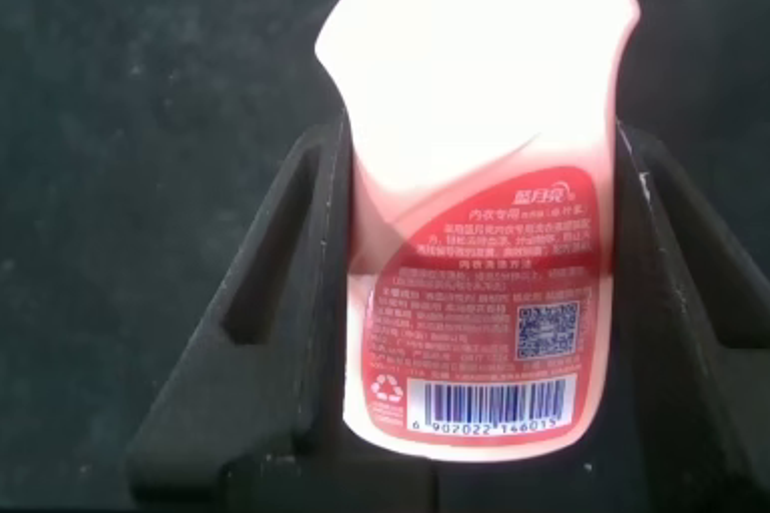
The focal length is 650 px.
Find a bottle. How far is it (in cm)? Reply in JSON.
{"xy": [474, 35], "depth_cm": 9.5}
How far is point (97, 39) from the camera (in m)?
0.123
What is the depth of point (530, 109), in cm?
9.7
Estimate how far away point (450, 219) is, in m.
0.101
